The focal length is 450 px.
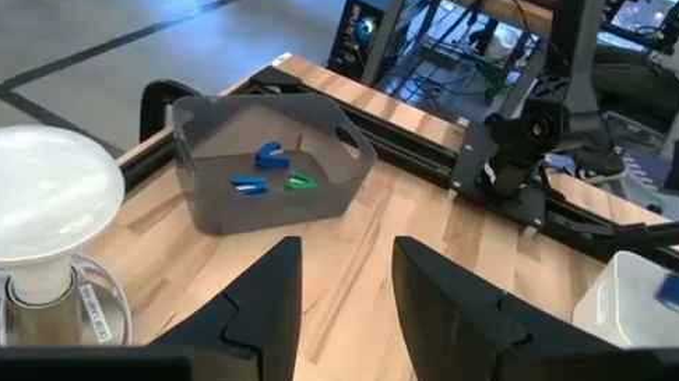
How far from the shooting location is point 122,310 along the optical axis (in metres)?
0.340

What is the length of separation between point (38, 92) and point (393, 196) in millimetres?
1865

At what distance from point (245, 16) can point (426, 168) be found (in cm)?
272.5

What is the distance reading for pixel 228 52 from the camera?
253.9 centimetres

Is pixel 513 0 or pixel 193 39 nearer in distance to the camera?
pixel 513 0

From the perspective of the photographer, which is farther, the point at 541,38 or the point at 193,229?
the point at 541,38

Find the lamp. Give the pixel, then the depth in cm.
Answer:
[14,197], 20.9 cm

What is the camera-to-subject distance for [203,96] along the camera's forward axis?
469mm

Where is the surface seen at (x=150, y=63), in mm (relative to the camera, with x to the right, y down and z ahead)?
(-967, -648, 2223)

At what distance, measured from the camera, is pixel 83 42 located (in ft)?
7.191

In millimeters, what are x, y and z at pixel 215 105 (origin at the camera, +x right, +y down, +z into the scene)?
(-136, -93, 486)

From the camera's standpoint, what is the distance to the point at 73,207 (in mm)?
218

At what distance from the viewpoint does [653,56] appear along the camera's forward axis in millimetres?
1923

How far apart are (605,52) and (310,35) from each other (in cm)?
172.7

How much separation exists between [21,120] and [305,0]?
2430 millimetres

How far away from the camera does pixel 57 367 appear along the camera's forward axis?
0.034 meters

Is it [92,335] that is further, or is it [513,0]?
[513,0]

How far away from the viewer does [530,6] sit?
5.166ft
